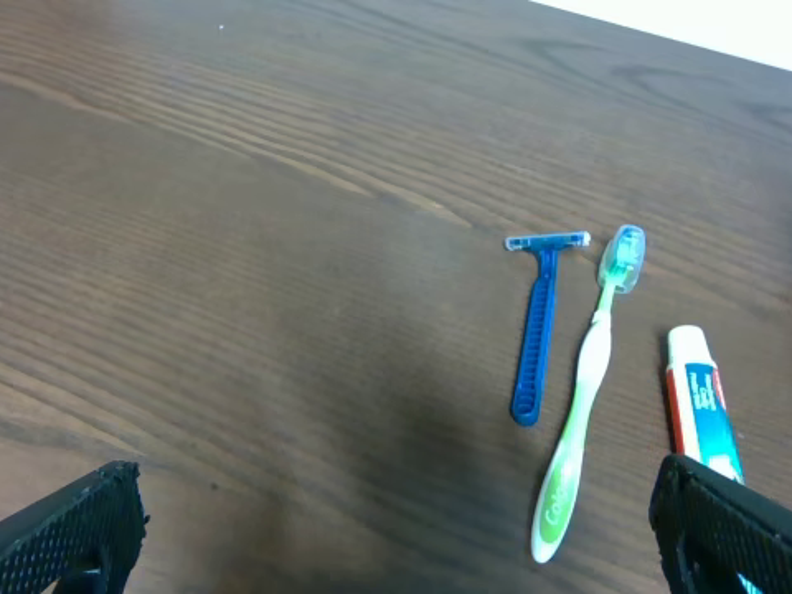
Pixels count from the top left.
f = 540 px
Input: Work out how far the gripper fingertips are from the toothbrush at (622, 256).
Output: roughly 9.2 inches
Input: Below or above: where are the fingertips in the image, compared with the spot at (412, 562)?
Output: above
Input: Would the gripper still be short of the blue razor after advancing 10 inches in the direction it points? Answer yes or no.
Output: no
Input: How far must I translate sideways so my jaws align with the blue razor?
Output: right: 3.5 inches
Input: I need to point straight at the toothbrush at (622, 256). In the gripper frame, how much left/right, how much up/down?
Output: right: 5.0 inches / down: 1.3 inches
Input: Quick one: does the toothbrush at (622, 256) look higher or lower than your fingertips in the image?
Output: higher
